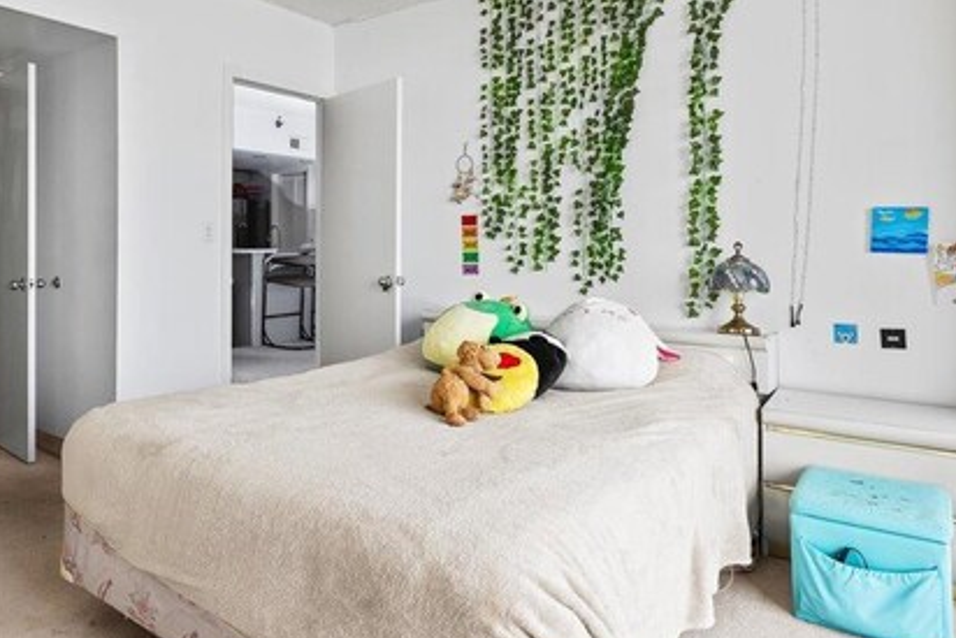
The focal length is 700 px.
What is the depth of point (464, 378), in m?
2.20
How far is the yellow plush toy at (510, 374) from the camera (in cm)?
233.6
